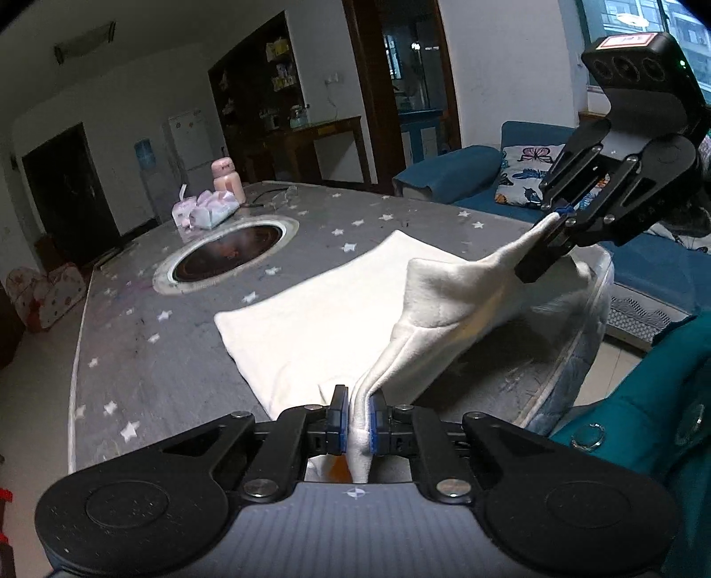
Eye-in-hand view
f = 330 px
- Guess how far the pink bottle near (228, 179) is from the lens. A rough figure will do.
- 79 centimeters
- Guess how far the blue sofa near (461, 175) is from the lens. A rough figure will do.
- 130 centimeters
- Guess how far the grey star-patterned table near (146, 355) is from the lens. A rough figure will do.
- 41 centimeters
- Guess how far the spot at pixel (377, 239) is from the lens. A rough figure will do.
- 52 centimeters
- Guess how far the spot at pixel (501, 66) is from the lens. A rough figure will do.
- 135 centimeters
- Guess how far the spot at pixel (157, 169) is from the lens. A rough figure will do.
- 369 centimeters
